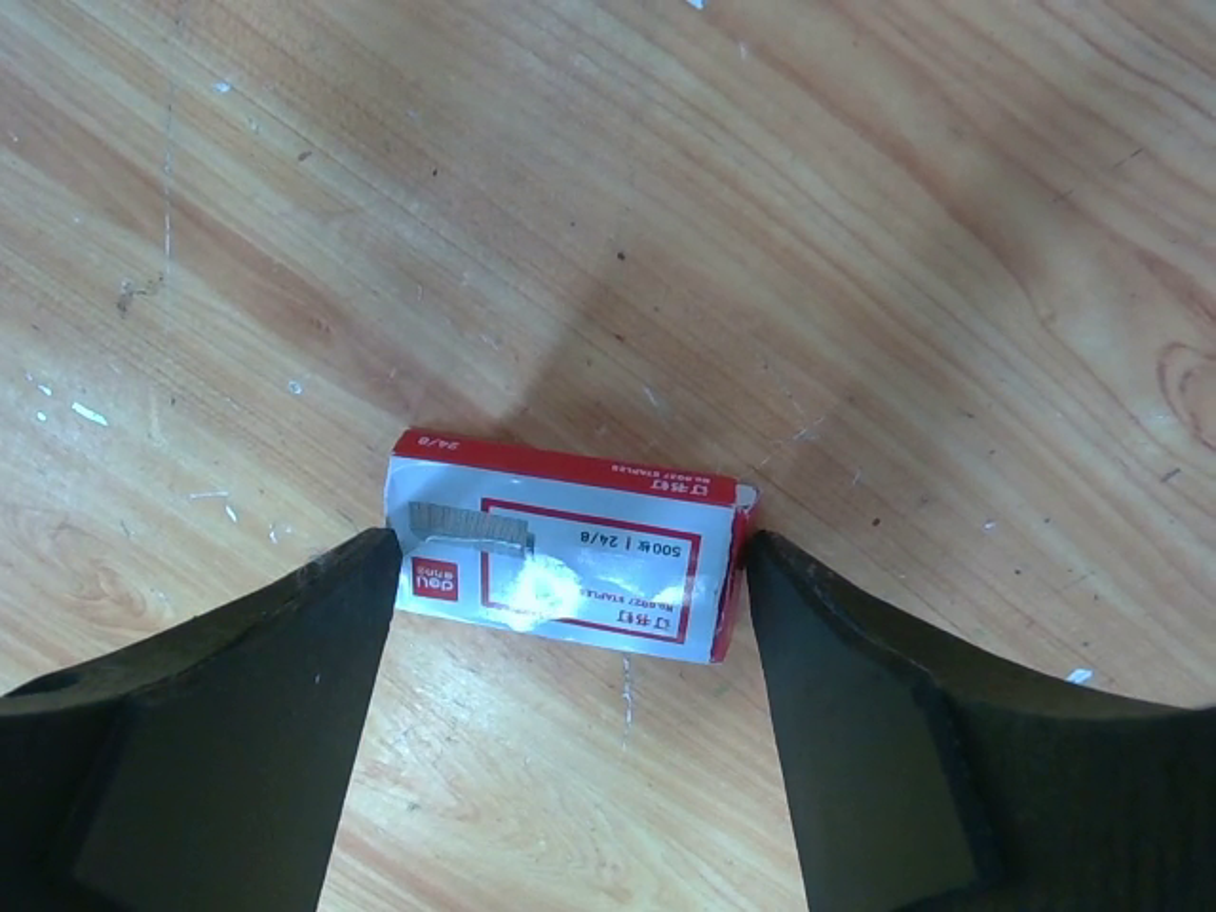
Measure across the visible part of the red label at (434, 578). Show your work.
Real size ≈ 1.0 cm
Edge pixels: (412, 576), (459, 582)
Size in the image = √((459 - 412)² + (582 - 576)²) = 47 px
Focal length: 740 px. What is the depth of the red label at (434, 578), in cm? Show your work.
Depth = focal length × real size / size in the image = 740 × 1.0 / 47 = 15.7 cm
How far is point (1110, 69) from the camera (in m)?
0.106
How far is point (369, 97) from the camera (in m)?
0.126
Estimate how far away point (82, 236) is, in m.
0.147
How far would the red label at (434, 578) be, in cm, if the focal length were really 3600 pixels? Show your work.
Depth = focal length × real size / size in the image = 3600 × 1.0 / 47 = 76.6 cm
